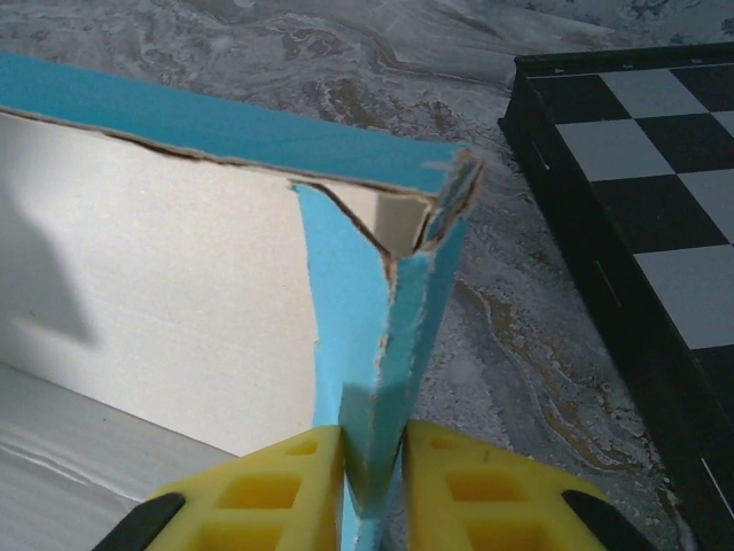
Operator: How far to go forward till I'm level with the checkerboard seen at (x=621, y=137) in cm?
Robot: About 14.5 cm
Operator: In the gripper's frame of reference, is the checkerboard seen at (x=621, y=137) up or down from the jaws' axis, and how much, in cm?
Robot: Up by 4.2 cm
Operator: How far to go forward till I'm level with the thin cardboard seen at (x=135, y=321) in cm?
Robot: About 3.6 cm
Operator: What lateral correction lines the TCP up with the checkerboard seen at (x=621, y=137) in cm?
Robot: Right by 11.7 cm
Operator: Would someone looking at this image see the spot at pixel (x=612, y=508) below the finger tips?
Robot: Yes
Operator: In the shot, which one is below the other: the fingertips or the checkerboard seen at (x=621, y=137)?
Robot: The fingertips
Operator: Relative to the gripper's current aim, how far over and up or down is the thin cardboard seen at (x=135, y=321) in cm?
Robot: Left by 6.5 cm, then up by 0.8 cm
